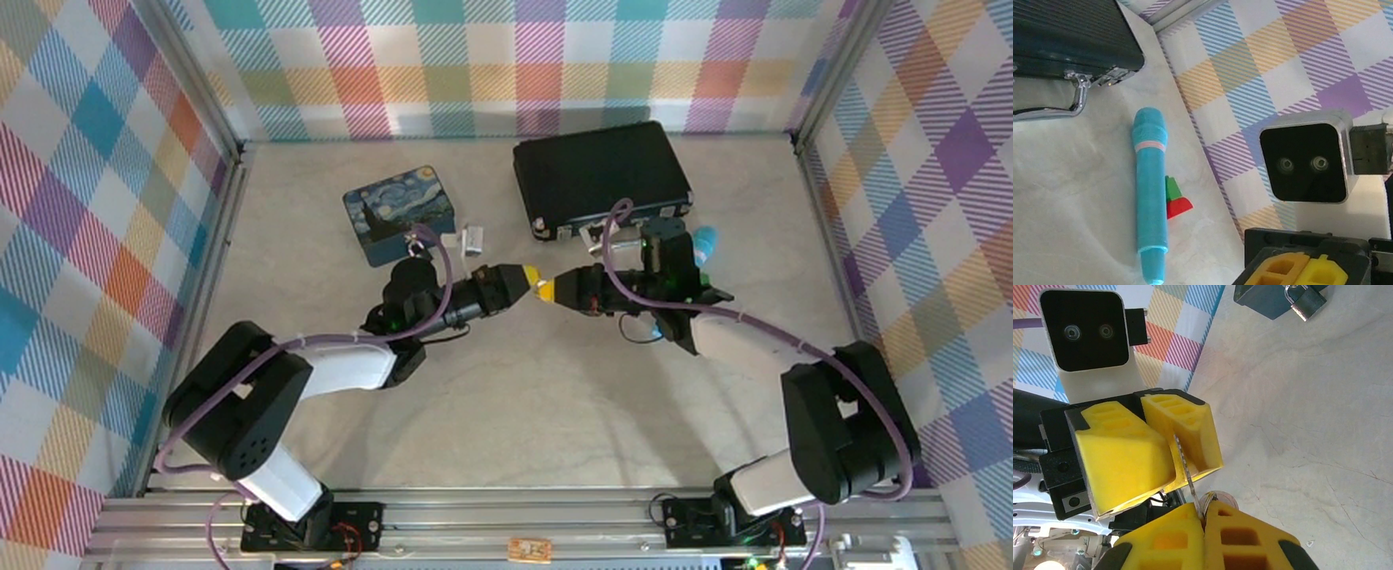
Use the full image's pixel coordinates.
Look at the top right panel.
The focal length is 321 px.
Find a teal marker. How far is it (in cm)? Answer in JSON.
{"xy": [1151, 204], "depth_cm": 36.3}
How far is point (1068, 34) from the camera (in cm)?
27.6
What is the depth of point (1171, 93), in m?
0.623
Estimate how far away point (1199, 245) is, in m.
0.485
